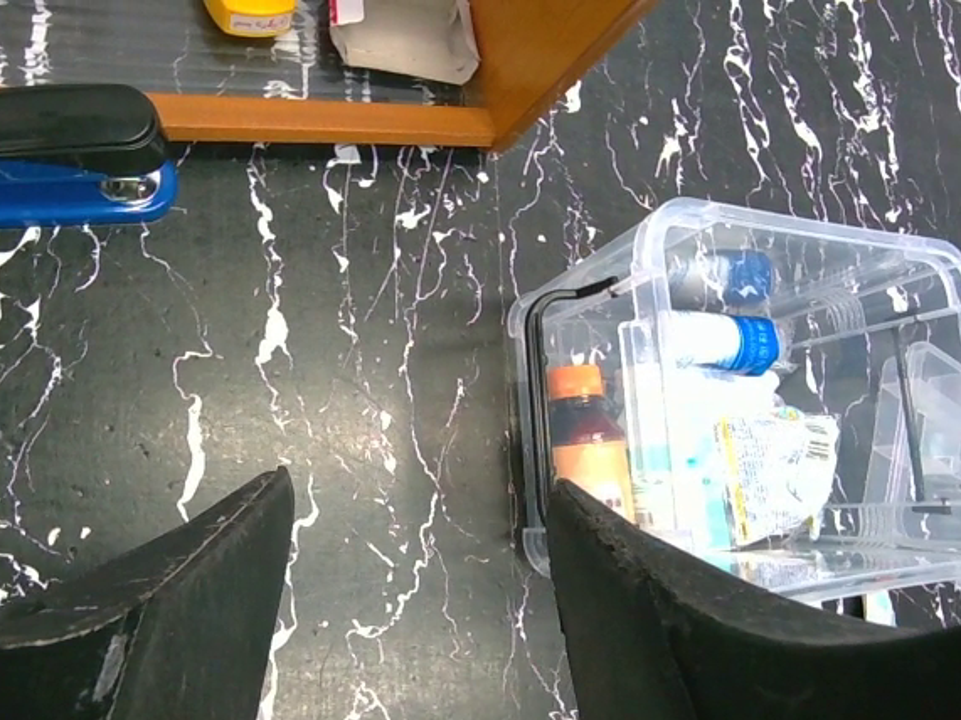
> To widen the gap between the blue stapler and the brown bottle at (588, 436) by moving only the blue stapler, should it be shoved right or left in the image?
left
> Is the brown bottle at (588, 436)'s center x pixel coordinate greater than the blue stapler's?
yes
